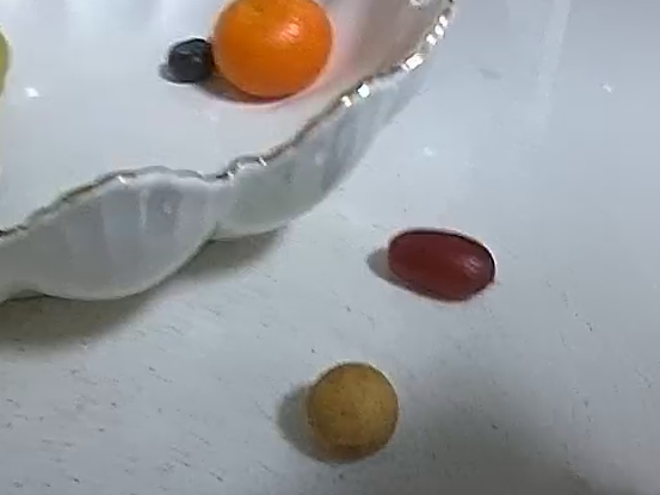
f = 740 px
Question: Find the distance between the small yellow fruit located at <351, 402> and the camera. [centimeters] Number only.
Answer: 16.6

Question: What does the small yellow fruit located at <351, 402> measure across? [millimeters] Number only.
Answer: 21

